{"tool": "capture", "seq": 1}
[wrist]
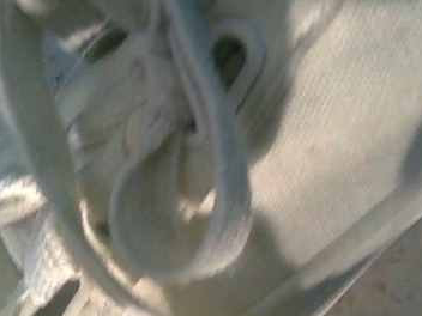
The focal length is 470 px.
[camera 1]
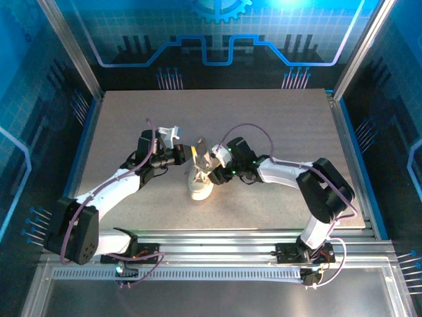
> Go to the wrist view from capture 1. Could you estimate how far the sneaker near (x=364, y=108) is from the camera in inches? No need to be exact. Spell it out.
Three inches
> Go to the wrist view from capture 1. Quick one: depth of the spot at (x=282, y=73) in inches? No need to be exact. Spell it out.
Three inches
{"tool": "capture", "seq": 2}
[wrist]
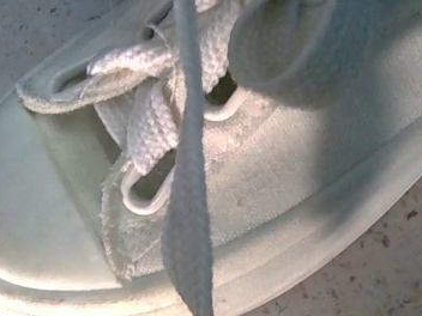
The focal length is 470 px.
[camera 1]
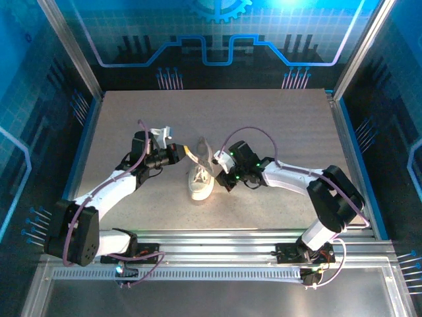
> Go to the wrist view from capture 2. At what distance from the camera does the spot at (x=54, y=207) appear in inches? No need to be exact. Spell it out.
Five inches
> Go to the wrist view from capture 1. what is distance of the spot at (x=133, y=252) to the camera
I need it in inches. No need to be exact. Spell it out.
Three inches
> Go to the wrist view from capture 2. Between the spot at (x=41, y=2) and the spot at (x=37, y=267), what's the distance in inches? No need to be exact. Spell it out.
Five inches
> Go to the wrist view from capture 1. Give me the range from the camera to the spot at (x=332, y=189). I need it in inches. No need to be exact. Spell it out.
Four inches
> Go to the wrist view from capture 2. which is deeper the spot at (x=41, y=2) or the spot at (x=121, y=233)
The spot at (x=41, y=2)
